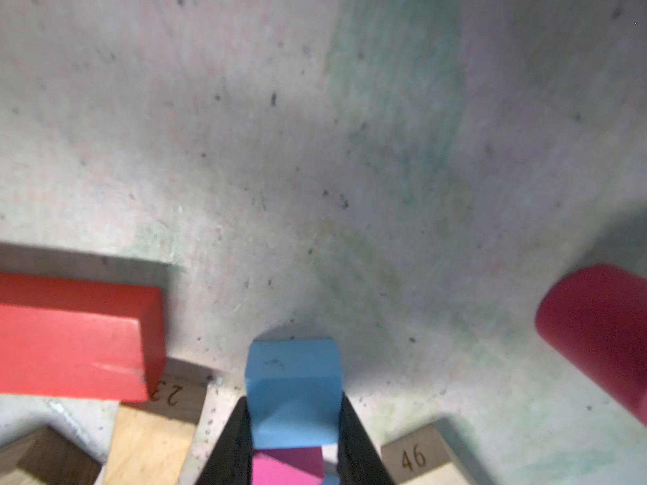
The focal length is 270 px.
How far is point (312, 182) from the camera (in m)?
0.070
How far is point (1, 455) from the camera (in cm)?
10.2
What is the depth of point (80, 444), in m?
0.108
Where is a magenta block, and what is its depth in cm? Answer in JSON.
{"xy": [282, 467], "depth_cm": 9.3}
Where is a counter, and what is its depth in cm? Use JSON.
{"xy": [274, 146], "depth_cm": 6.6}
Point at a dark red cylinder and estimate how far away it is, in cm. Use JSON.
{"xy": [609, 336], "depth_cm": 7.1}
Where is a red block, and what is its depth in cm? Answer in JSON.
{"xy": [21, 336], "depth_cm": 6.9}
